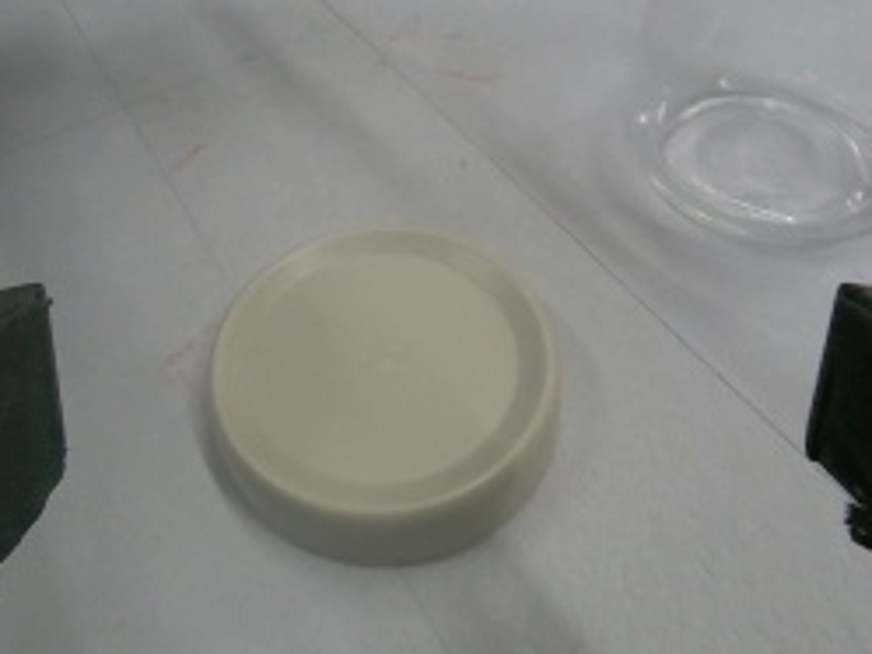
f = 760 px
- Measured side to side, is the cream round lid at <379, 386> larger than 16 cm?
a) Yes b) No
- b) No
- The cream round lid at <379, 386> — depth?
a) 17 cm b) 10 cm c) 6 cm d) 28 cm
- a) 17 cm
